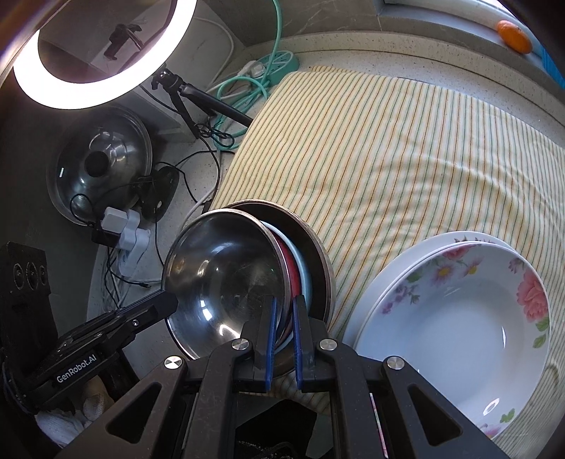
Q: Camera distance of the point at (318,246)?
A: In camera coordinates, the point at (318,246) has a depth of 13.7 cm.
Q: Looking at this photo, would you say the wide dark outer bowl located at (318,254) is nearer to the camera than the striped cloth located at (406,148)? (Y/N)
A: Y
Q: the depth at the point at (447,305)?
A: The distance between the lens and the point at (447,305) is 12.6 cm.
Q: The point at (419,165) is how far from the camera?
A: The point at (419,165) appears at a camera distance of 17.9 cm.
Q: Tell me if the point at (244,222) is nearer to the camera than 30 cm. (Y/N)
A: Y
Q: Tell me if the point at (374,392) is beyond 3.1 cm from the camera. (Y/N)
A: Y
